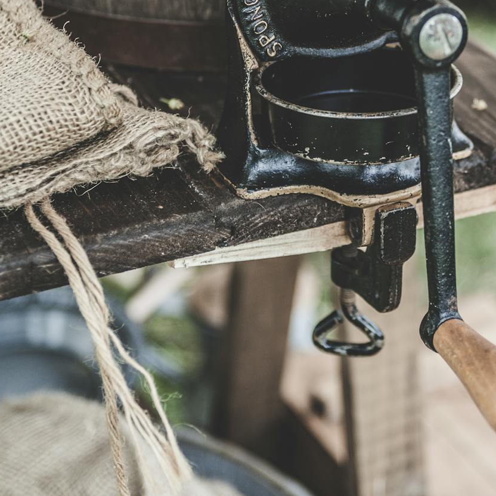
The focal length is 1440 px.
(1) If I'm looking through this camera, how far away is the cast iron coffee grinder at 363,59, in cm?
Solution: approximately 75.1 cm
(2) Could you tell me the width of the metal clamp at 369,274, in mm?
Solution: approximately 39 mm
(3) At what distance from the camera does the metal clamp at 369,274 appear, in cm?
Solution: approximately 76.8 cm
